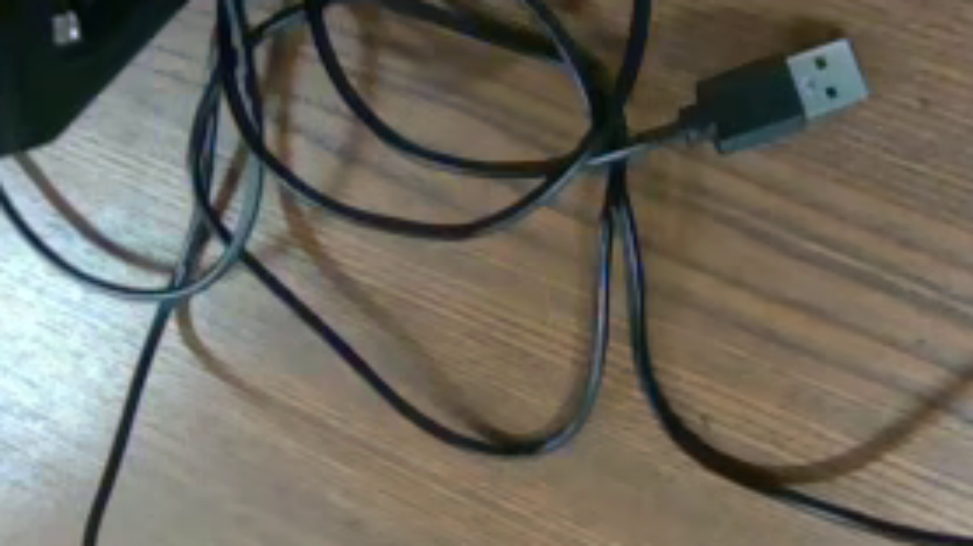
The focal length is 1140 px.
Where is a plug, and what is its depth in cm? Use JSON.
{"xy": [771, 96], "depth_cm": 22.0}
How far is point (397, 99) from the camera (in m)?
0.26
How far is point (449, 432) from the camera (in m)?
0.28
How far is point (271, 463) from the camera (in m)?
0.31
